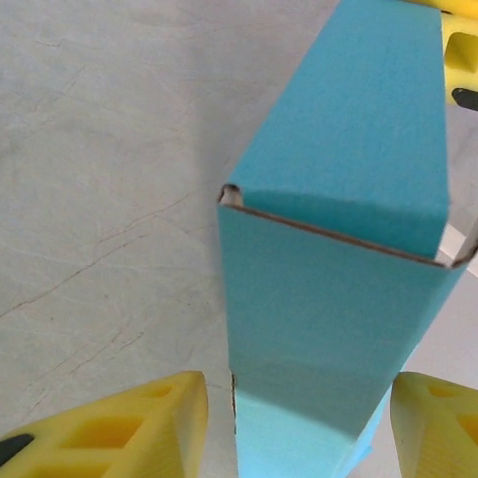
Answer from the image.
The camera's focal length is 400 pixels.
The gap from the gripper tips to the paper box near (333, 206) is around 2.3 inches.
